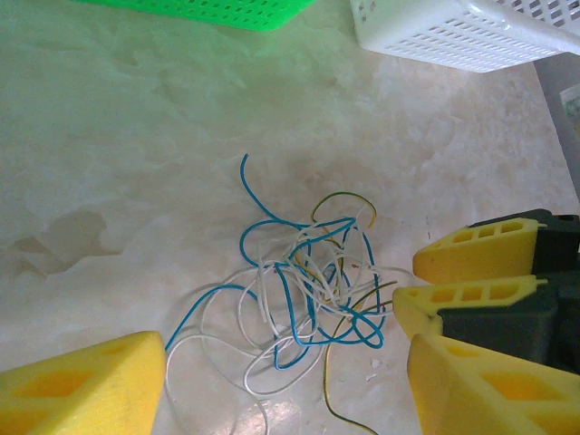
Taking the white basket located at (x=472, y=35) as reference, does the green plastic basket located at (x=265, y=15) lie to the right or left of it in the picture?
left
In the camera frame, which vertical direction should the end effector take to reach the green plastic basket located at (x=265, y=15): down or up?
up
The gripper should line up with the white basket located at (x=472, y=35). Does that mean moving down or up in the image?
up
